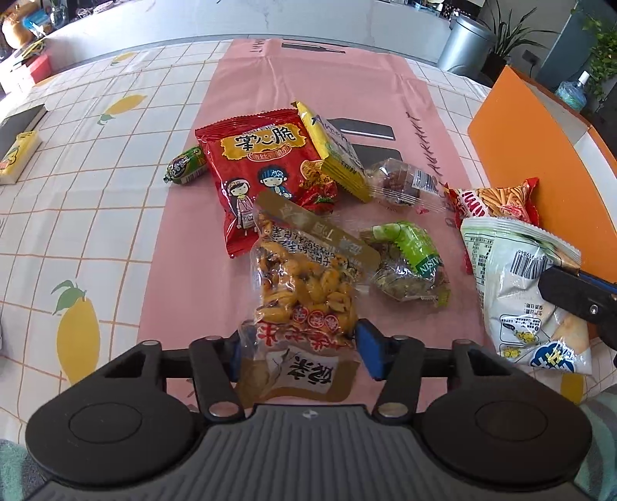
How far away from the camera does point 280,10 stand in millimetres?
1109

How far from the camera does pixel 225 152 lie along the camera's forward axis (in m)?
0.198

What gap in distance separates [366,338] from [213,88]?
32.5cm

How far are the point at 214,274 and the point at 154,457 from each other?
0.160m

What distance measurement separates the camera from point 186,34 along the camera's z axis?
114.5 cm

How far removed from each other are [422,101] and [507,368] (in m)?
0.375

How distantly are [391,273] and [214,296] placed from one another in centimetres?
11.8

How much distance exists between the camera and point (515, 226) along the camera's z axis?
137 mm

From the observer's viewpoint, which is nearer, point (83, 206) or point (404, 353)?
point (404, 353)

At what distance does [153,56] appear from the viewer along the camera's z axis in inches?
12.93

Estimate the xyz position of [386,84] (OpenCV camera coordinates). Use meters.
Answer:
(0.108, -0.242, 0.340)

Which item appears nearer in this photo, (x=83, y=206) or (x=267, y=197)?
(x=267, y=197)

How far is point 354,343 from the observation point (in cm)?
13.7

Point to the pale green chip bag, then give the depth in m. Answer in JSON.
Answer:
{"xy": [525, 293], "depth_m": 0.129}

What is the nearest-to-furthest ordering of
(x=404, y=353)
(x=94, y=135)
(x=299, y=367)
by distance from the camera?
(x=404, y=353) → (x=299, y=367) → (x=94, y=135)

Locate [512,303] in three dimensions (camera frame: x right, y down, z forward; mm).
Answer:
(116, 26, 134)

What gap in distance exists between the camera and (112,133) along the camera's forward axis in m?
0.245

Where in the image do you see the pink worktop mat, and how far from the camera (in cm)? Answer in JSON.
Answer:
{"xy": [185, 246], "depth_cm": 20.0}

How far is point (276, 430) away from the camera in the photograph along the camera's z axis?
0.174ft
